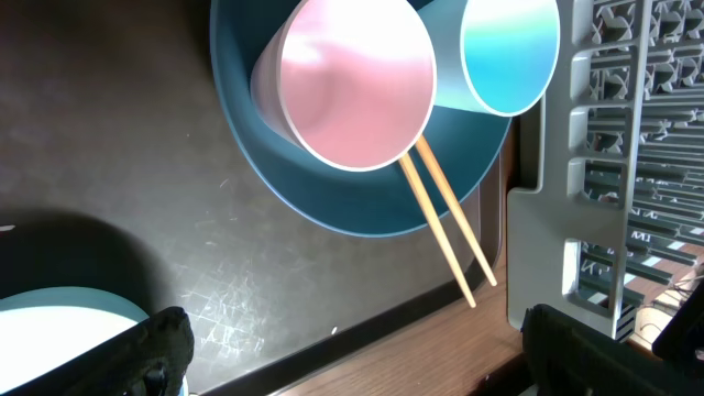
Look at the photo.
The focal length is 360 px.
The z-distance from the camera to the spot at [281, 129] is 15.7 cm.
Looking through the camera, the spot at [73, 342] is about 18.4 cm away.
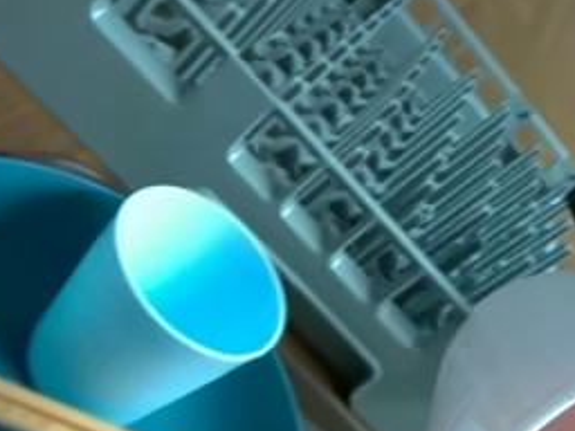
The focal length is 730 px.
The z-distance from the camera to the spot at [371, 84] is 71.5 cm.
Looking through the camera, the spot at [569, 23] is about 83.8 cm away.
